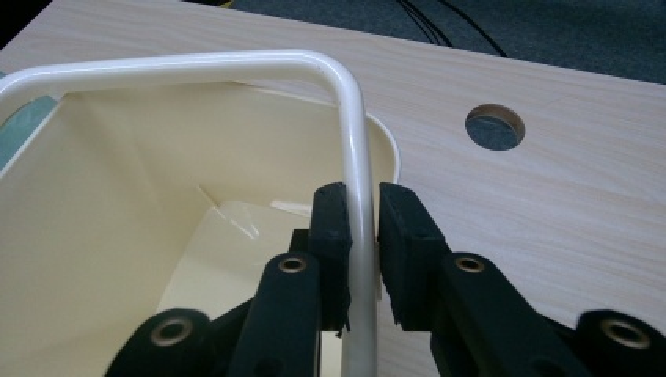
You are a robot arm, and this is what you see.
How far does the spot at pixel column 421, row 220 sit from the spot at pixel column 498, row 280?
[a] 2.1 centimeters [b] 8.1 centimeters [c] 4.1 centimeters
a

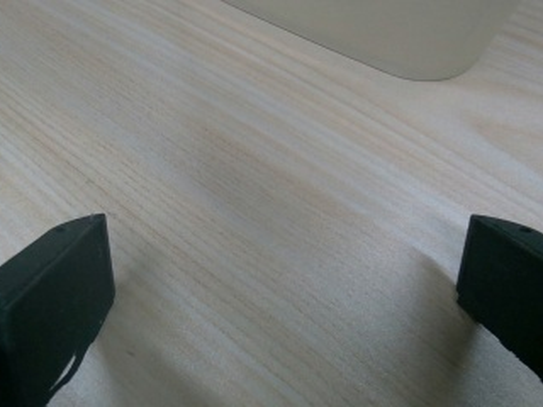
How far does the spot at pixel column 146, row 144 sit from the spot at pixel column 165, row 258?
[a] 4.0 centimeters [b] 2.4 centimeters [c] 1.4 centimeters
a

